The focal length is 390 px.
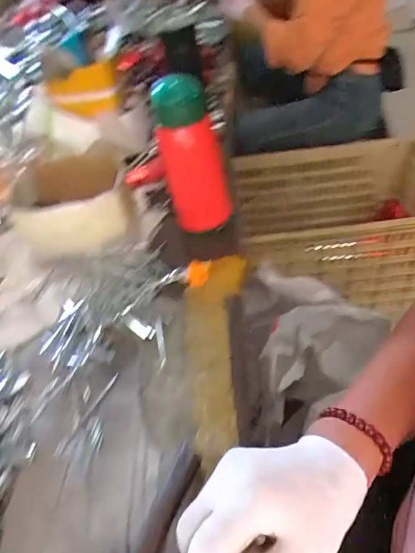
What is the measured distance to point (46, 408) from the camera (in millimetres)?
397

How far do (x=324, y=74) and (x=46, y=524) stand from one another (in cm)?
138.3

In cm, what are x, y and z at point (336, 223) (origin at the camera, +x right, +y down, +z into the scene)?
(48.2, -20.0, 148.0)

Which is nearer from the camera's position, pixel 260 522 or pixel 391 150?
pixel 260 522

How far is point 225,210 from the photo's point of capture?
1.866ft

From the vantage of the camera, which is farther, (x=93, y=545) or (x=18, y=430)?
(x=18, y=430)

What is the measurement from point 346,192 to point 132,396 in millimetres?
1248

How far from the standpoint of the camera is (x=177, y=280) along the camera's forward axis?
50.4cm

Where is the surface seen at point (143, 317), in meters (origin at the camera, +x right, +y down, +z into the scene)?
(-0.076, 0.049, 0.472)

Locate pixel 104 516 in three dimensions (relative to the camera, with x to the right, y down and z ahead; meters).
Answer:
(-0.085, 0.199, 0.328)

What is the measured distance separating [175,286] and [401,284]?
85.3cm

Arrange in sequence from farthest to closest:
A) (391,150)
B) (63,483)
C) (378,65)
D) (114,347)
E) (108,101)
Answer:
(378,65) > (391,150) > (108,101) > (114,347) > (63,483)

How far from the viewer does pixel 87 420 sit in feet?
1.28

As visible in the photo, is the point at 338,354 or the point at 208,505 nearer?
the point at 208,505

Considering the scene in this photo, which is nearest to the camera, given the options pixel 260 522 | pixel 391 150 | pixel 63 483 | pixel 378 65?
pixel 260 522

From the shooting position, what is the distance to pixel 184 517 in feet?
0.83

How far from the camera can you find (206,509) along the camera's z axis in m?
0.25

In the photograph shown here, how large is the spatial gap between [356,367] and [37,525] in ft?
1.84

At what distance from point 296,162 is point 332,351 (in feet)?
2.53

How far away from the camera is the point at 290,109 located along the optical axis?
127.1 cm

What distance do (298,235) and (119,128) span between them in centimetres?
47.5

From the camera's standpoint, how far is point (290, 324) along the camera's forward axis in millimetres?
727

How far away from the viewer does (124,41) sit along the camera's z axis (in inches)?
63.16
